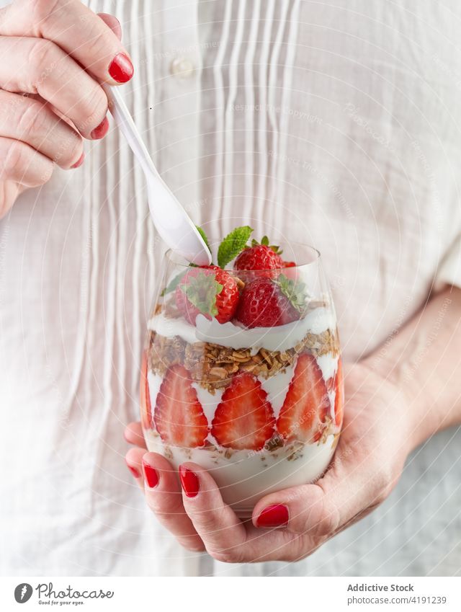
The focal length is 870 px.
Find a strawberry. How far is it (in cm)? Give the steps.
Location: (305, 403)
Edge pixels: (300, 440), (311, 355)
Span in pixels = sqrt((311 - 300)^2 + (440 - 355)^2) = 86 px
Physical span ≈ 3.7 cm
Depth = focal length * physical span / span in pixels = 870 * 3.7 / 86 = 37.4 cm
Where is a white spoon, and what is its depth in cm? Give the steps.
Location: (160, 192)
Edge pixels: (104, 83), (197, 264)
Span in pixels = sqrt((197 - 104)^2 + (264 - 83)^2) = 203 px
Physical span ≈ 9.2 cm
Depth = focal length * physical span / span in pixels = 870 * 9.2 / 203 = 39.4 cm
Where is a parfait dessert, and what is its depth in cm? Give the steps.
Location: (244, 369)
Edge pixels: (242, 228), (248, 514)
Span in pixels = sqrt((248 - 242)^2 + (514 - 228)^2) = 286 px
Physical span ≈ 12.2 cm
Depth = focal length * physical span / span in pixels = 870 * 12.2 / 286 = 37.1 cm
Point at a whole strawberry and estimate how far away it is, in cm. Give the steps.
Location: (271, 302)
Edge pixels: (237, 311), (305, 294)
Span in pixels = sqrt((305 - 237)^2 + (311 - 294)^2) = 70 px
Physical span ≈ 2.9 cm
Depth = focal length * physical span / span in pixels = 870 * 2.9 / 70 = 36.0 cm
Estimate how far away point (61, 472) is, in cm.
48.5
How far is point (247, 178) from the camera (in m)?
0.485
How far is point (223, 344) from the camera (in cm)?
35.8
